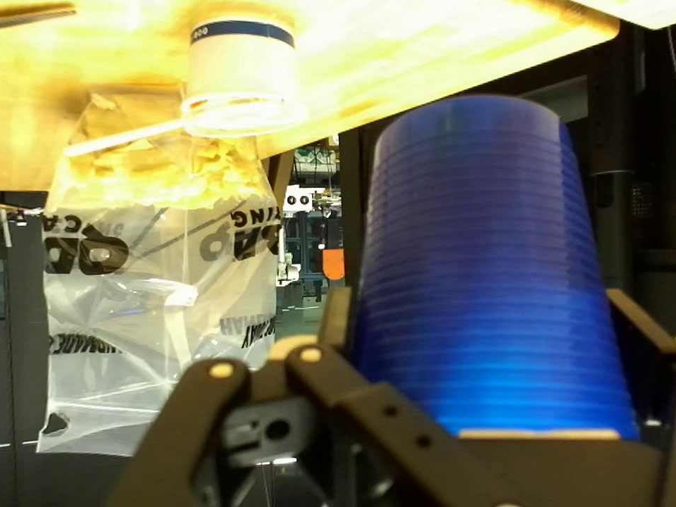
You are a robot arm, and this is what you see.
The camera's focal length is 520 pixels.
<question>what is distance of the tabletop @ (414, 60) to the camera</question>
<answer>About 45.4 cm.</answer>
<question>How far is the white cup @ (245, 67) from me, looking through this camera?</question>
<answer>About 37.1 cm from the camera.</answer>
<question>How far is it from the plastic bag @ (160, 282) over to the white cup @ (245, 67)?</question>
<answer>Looks like 26.9 cm.</answer>
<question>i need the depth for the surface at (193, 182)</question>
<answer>I'd say 55.1 cm.</answer>
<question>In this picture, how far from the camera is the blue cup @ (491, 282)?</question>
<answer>Estimated at 12.3 cm.</answer>
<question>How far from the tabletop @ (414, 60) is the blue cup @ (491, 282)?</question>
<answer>37.8 cm or so.</answer>
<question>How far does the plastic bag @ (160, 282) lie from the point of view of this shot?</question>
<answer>It's 55.1 cm away.</answer>
